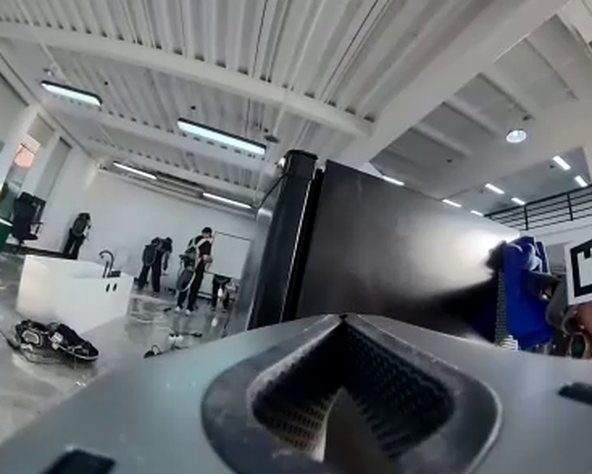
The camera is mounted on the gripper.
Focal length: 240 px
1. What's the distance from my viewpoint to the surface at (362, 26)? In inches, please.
54.7 inches
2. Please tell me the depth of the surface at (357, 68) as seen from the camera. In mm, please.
1824 millimetres
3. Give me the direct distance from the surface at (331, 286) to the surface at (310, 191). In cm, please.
9.6 centimetres
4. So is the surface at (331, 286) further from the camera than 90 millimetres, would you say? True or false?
true
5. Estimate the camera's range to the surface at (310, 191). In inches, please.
9.6 inches
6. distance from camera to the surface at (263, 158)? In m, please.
4.159 metres
